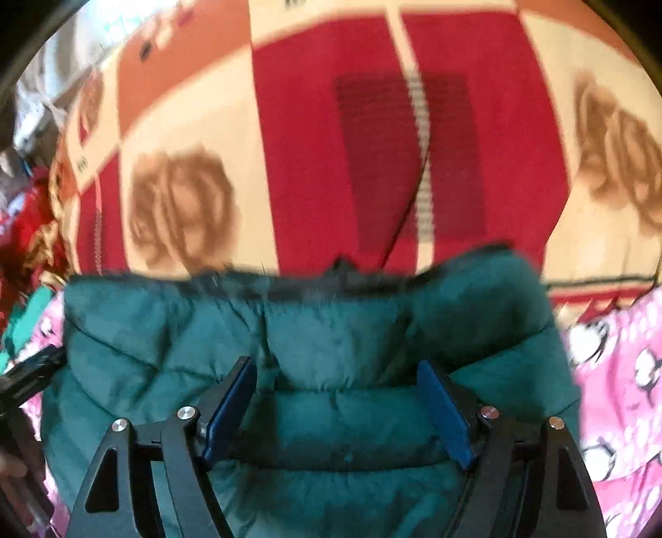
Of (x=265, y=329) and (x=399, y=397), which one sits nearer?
(x=399, y=397)

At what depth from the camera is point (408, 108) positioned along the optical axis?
147mm

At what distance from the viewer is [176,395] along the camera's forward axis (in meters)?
0.108

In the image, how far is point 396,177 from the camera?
0.555ft

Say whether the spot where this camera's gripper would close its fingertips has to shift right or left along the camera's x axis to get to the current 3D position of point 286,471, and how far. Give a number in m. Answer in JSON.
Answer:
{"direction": "left", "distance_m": 0.022}

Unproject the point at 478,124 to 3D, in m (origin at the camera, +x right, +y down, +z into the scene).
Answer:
(0.109, -0.126, 0.137)

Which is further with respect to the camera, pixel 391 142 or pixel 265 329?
pixel 391 142

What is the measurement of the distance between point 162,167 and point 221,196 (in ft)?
0.330

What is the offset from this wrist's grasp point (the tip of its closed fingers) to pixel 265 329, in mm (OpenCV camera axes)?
(-37, -17, 5)

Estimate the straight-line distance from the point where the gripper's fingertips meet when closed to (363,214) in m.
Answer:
0.112

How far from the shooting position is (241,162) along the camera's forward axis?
0.193 metres

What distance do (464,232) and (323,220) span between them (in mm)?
108

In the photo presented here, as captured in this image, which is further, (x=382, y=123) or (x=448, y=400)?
(x=382, y=123)

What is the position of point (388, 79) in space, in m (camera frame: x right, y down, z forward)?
(0.042, -0.162, 0.140)

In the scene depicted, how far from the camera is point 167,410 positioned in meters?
0.101

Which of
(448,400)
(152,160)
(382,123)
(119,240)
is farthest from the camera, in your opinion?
(119,240)

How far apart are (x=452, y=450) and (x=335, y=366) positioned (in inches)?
2.68

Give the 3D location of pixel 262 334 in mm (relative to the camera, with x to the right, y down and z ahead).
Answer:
(-38, 22, 132)

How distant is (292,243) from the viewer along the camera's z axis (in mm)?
206

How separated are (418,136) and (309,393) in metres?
0.183

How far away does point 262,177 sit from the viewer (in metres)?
0.194

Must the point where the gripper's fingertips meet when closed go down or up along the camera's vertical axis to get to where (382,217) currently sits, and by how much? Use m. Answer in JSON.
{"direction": "up", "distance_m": 0.092}

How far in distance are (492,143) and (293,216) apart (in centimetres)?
17.0

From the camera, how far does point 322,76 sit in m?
0.149

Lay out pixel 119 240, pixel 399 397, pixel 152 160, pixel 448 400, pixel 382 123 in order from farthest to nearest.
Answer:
1. pixel 119 240
2. pixel 152 160
3. pixel 382 123
4. pixel 399 397
5. pixel 448 400

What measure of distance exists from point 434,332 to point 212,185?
8.76 inches

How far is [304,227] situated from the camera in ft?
0.654
